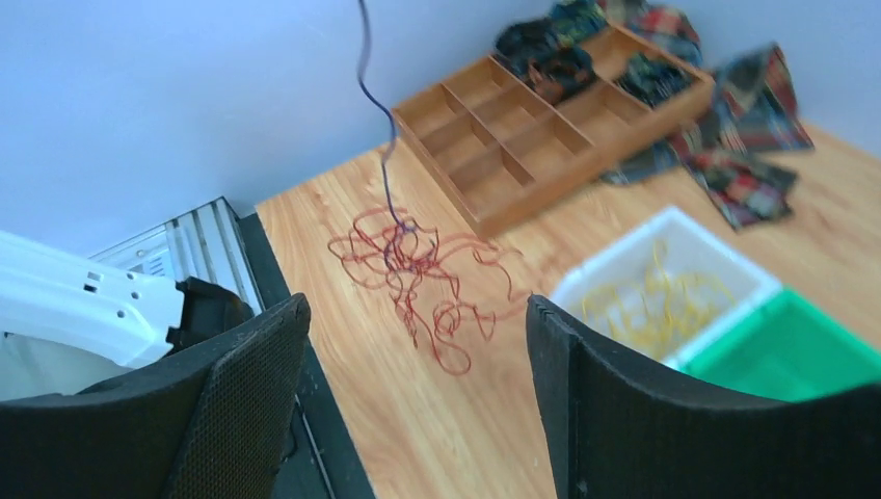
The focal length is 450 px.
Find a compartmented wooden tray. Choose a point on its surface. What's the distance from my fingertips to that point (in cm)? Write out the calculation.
Where the fingertips would meet: at (418, 305), depth ≈ 14.9 cm
Compartmented wooden tray: at (509, 150), depth ≈ 56.6 cm
Forward = object depth - fingertip depth = 56.6 - 14.9 = 41.7 cm
Right of the fingertips ≈ 9.9 cm
Down from the fingertips ≈ -14.2 cm
Total distance = sqrt(forward^2 + right^2 + down^2) = sqrt(41.7^2 + 9.9^2 + (-14.2)^2) = 45.2 cm
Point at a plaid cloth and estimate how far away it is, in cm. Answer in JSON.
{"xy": [747, 125], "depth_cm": 59.1}
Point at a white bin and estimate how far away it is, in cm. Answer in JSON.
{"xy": [698, 254], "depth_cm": 43.9}
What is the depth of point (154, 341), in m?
0.338
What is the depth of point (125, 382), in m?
0.076
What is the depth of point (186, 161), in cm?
61.0
